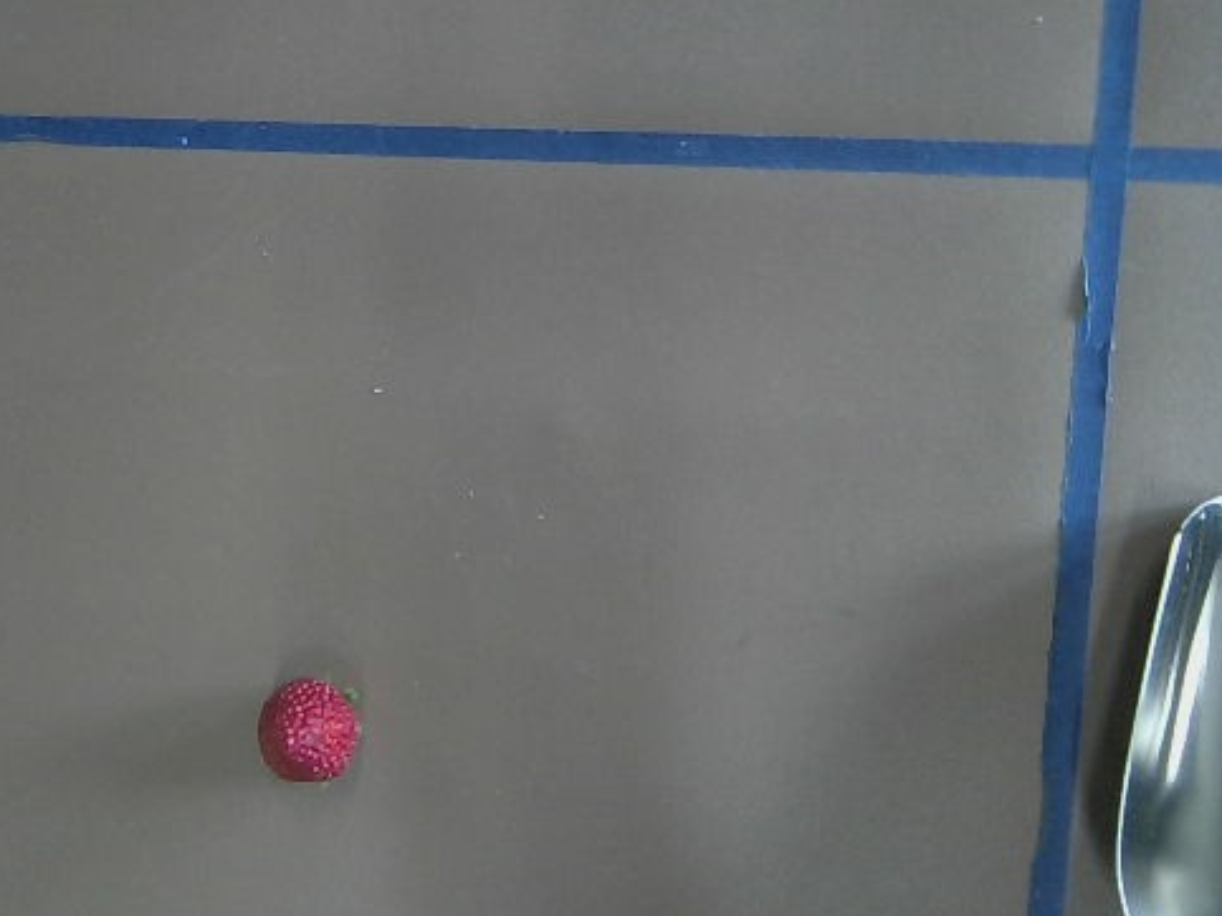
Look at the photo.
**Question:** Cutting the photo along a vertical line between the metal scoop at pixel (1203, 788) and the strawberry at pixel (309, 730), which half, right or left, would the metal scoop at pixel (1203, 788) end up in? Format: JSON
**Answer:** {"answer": "right"}

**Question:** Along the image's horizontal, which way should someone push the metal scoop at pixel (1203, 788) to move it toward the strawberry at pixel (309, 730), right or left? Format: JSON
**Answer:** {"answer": "left"}

